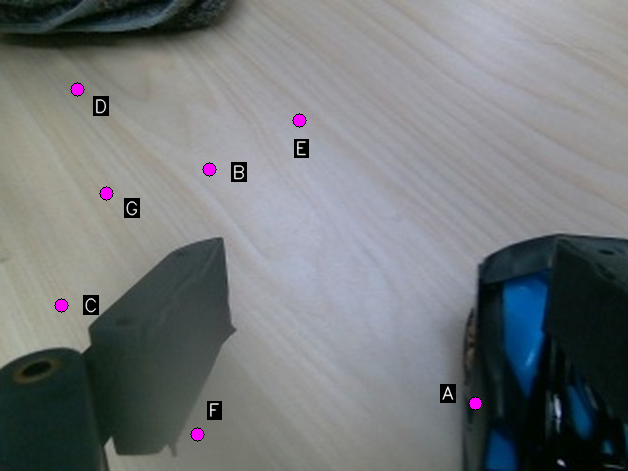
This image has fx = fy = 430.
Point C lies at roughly 17.3 cm from the camera.
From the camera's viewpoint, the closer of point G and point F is point F.
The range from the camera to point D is 23.1 cm.
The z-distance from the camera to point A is 11.4 cm.
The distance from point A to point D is 23.7 cm.
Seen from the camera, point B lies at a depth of 19.3 cm.
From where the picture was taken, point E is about 19.9 cm away.
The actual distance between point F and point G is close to 11.2 cm.
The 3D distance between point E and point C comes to 12.4 cm.
